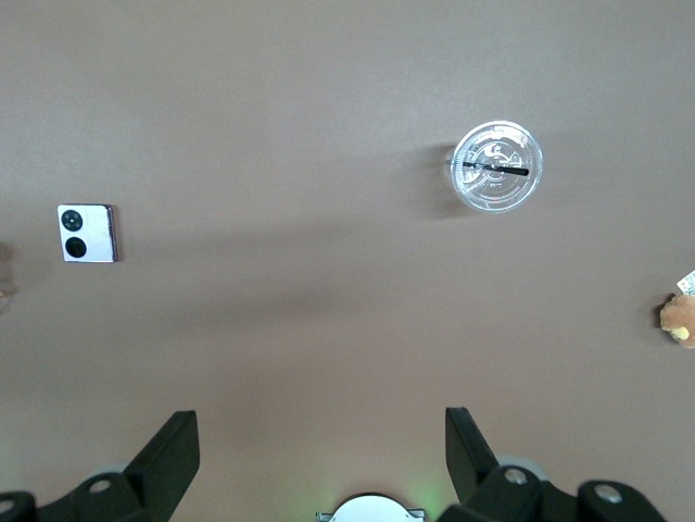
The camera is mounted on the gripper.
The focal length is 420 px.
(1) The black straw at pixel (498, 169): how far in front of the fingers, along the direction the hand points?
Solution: Approx. 11.6 in.
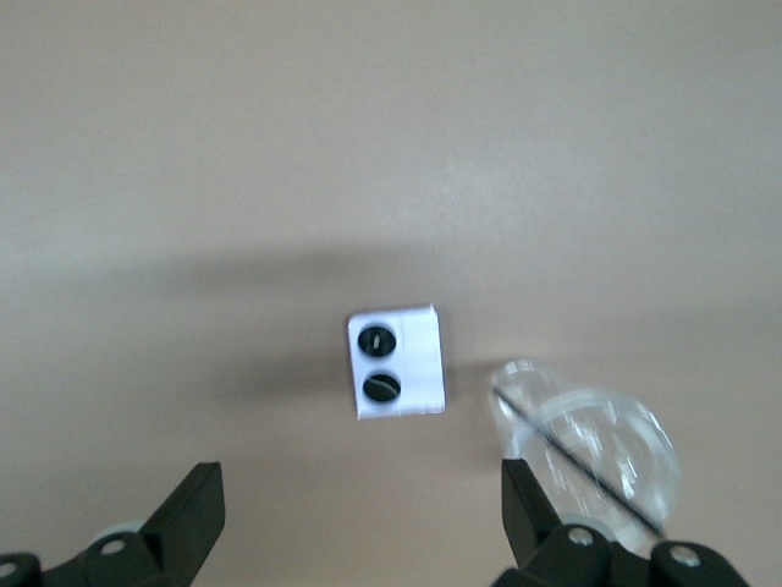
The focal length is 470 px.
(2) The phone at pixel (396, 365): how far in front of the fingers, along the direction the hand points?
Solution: Approx. 9.0 in.
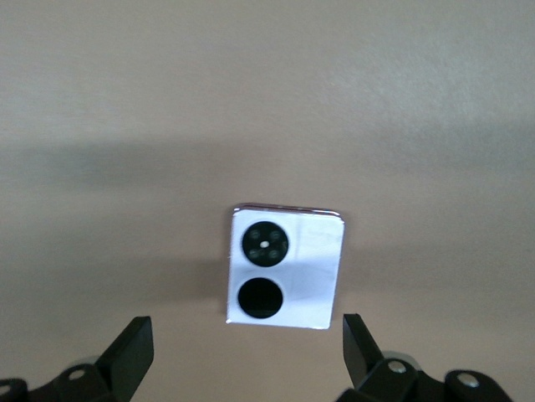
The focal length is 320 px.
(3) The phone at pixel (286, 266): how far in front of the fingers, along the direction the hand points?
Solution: Approx. 2.0 in.
